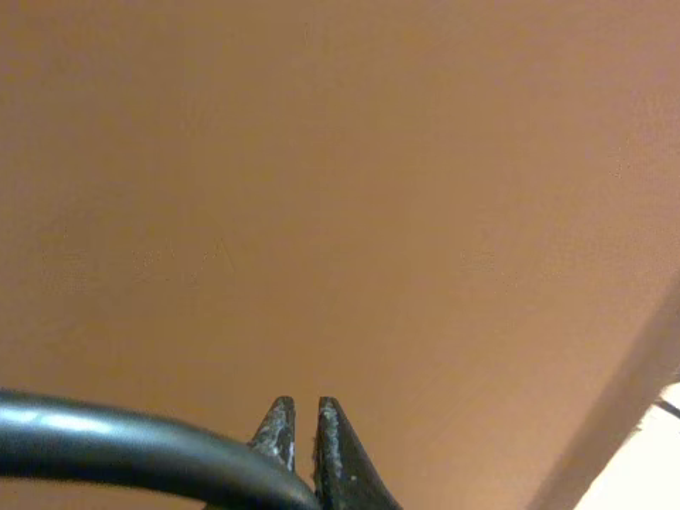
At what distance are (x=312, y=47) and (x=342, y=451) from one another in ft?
0.701

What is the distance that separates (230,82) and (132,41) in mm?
51

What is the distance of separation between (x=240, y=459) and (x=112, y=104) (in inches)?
9.08

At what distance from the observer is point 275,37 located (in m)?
0.230

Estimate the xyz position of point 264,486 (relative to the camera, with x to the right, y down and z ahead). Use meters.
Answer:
(-0.008, 0.026, 0.050)

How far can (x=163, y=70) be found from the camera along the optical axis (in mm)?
229

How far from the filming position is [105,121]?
0.231m

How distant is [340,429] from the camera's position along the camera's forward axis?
77 millimetres

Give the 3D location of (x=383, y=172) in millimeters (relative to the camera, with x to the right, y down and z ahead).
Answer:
(25, -49, 272)

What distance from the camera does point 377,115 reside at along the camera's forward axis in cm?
25.4

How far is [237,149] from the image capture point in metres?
0.253

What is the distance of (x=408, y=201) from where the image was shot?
28.4 centimetres

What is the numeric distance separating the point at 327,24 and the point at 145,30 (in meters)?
0.091

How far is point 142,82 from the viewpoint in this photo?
229mm

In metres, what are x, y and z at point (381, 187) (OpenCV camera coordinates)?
(0.024, -0.040, 0.277)

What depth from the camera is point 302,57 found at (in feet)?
0.774
